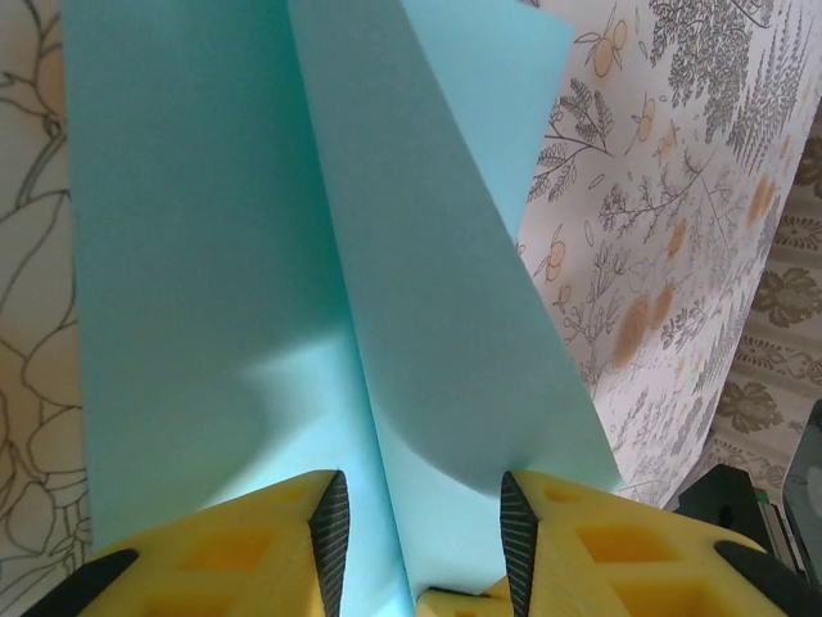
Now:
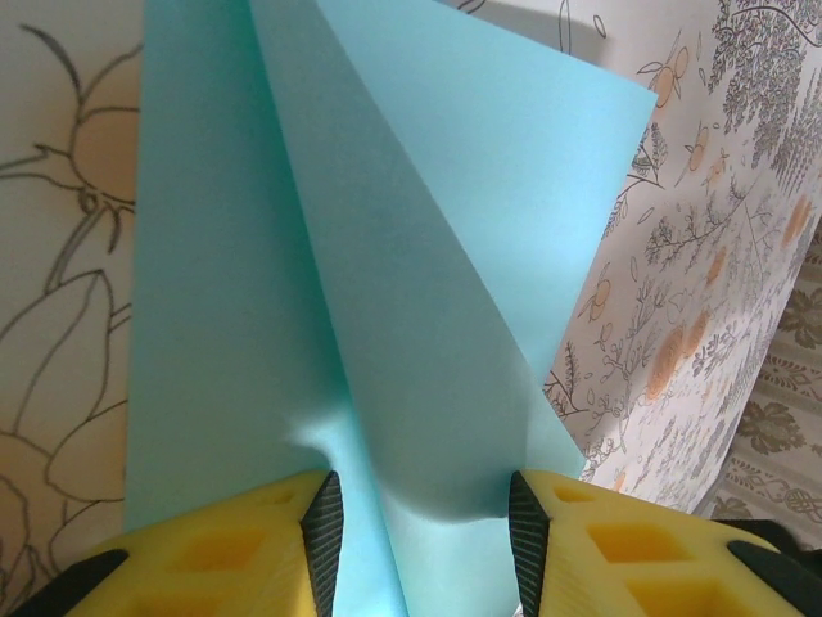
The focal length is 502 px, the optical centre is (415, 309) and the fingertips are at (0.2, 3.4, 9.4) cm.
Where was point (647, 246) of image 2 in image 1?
[601, 211]
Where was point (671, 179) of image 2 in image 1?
[619, 147]
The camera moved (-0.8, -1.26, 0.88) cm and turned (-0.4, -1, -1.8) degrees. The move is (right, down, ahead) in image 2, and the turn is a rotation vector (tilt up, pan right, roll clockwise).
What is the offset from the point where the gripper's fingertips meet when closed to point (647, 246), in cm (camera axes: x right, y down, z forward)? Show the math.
Match in image 1: (601, 211)
Lens distortion: small
Without the rotation = (601, 211) rotated by (0.4, 1, 1.8) degrees = (614, 213)
Disparity in x = 614 − 647 = -33 px
Pixels from centre = 614 − 415 = 199 px
Depth = (focal length × move right − pixels from centre × move ahead) / disparity = (502 × (-0.8) − 199 × 0.88) / (-33) = (-401.6 − 175.12) / (-33) = -576.72 / (-33) = 17.5 cm
Right of the camera = (x − centre x) × depth / focal length = (647 − 415) × 17.5 / 502 = 8.1 cm
Down from the camera = (y − centre y) × depth / focal length = (246 − 309) × 17.5 / 502 = -2.2 cm
From the fingertips = (right, down, depth) − fingertips = (8.1, -2.2, 17.5) − (0.2, 3.4, 9.4) = (7.9, -5.6, 8.1) cm
Between the fingers? no
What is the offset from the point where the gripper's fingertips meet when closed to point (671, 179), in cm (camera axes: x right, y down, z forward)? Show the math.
Match in image 1: (619, 147)
Lens distortion: small
Without the rotation = (619, 147) rotated by (0.4, 1, 1.8) degrees = (635, 149)
Disparity in x = 635 − 671 = -36 px
Pixels from centre = 635 − 415 = 220 px
Depth = (focal length × move right − pixels from centre × move ahead) / disparity = (502 × (-0.8) − 220 × 0.88) / (-36) = (-401.6 − 193.6) / (-36) = -595.2 / (-36) = 16.5 cm
Right of the camera = (x − centre x) × depth / focal length = (671 − 415) × 16.5 / 502 = 8.4 cm
Down from the camera = (y − centre y) × depth / focal length = (179 − 309) × 16.5 / 502 = -4.3 cm
From the fingertips = (right, down, depth) − fingertips = (8.4, -4.3, 16.5) − (0.2, 3.4, 9.4) = (8.2, -7.7, 7.1) cm
Between the fingers? no
